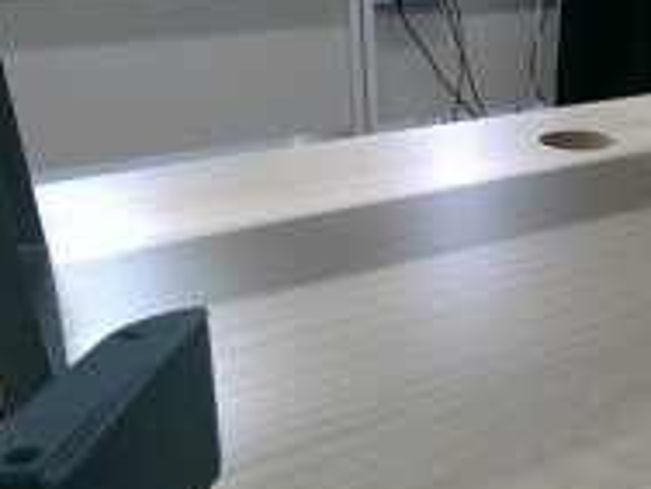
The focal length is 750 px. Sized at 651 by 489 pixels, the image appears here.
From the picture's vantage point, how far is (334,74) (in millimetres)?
1494

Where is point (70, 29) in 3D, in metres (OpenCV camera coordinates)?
(-0.408, -0.350, 1.342)

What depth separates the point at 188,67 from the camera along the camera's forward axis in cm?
141.5

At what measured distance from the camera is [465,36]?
5.111ft

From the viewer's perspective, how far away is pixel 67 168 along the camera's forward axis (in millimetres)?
1429

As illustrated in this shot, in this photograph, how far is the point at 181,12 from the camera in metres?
1.37

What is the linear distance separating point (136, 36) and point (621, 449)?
1298 mm

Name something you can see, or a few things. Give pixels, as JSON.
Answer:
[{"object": "tabletop", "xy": [576, 140]}]

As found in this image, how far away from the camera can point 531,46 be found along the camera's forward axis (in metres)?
1.61

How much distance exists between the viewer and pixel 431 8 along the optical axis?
1.51 metres

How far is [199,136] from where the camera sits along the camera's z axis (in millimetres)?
1469

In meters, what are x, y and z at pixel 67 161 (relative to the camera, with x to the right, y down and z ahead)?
(-0.444, -0.143, 1.424)
